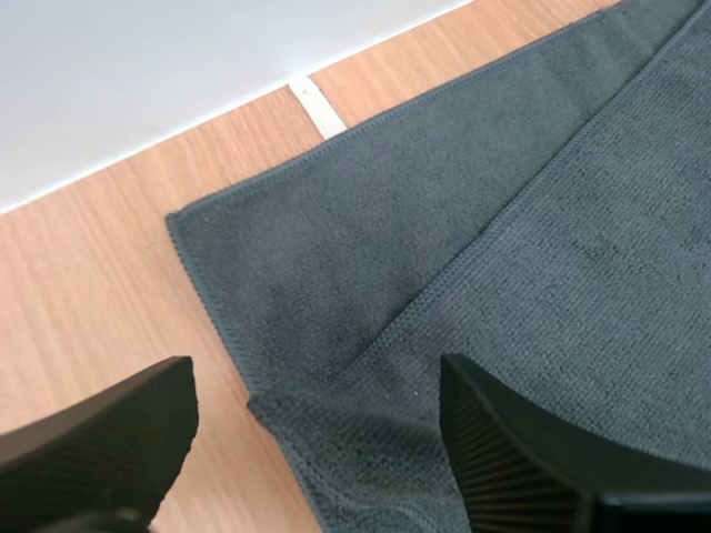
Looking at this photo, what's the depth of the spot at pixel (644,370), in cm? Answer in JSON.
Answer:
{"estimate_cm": 16.8}
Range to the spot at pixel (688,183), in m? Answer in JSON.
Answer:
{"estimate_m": 0.192}
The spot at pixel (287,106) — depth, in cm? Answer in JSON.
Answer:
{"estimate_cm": 18.6}
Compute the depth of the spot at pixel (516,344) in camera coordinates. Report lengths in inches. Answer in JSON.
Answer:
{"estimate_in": 6.5}
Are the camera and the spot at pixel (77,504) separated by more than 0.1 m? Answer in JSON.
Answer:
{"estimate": false}
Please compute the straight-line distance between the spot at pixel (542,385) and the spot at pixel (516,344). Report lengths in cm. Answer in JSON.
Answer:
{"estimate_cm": 1.8}
